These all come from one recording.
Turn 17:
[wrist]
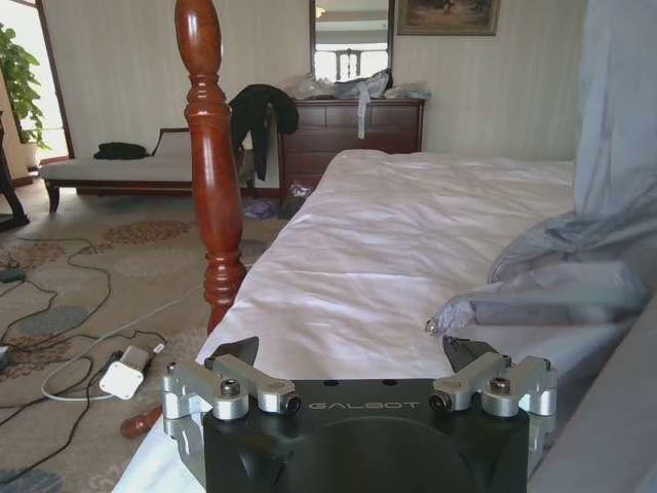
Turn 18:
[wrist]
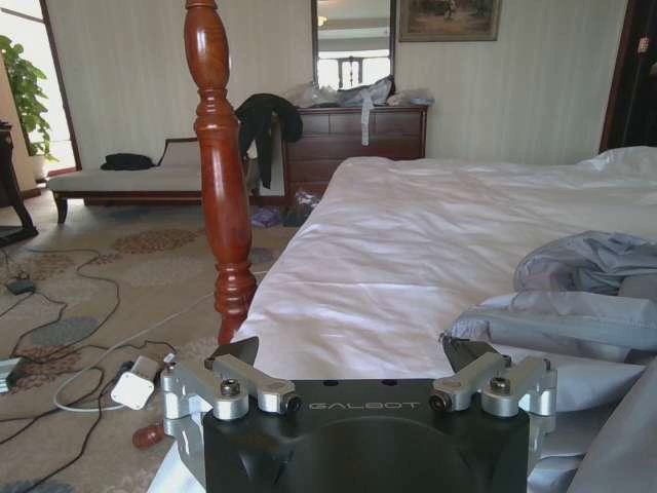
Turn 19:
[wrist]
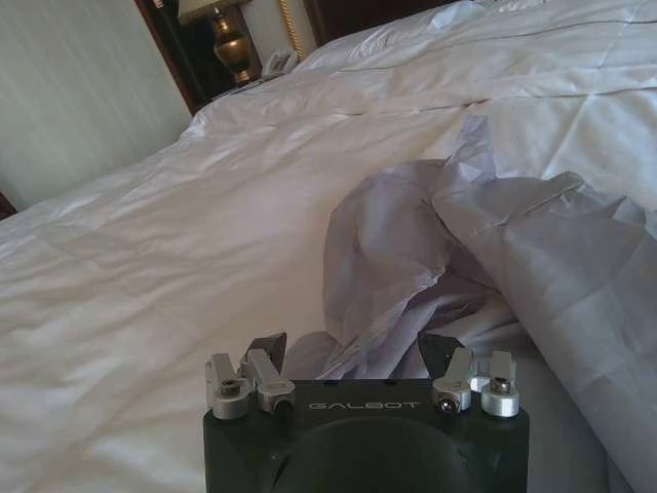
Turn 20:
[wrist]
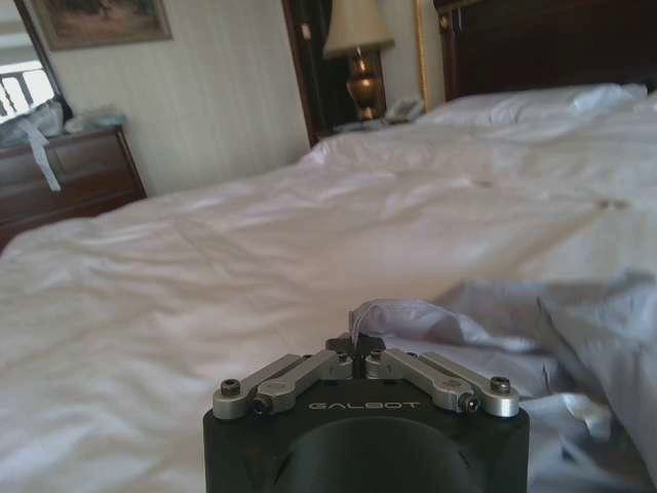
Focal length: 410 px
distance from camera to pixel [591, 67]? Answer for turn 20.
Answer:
Approx. 1.6 m.
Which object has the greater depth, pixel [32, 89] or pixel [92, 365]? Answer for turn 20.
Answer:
Pixel [32, 89].
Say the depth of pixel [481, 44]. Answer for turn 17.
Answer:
Approx. 3.4 m.
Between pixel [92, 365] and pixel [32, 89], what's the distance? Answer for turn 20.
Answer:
Approx. 3.0 m.
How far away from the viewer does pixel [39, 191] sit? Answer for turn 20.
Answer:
Approx. 2.4 m.
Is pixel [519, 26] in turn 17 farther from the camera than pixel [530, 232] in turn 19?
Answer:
Yes.
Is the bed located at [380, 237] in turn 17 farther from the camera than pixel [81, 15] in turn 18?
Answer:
No.
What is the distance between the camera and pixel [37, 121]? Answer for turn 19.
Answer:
Approx. 2.8 m.
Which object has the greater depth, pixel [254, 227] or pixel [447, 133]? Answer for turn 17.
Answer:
Pixel [447, 133].
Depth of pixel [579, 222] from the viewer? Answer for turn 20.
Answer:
Approx. 0.6 m.
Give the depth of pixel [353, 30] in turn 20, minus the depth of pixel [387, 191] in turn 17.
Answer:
1.3 m.
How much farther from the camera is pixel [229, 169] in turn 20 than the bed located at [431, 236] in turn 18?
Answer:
2.8 m.
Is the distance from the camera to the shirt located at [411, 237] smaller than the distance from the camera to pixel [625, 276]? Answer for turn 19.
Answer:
No.
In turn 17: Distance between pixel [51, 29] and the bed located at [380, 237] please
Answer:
Approx. 4.4 m.
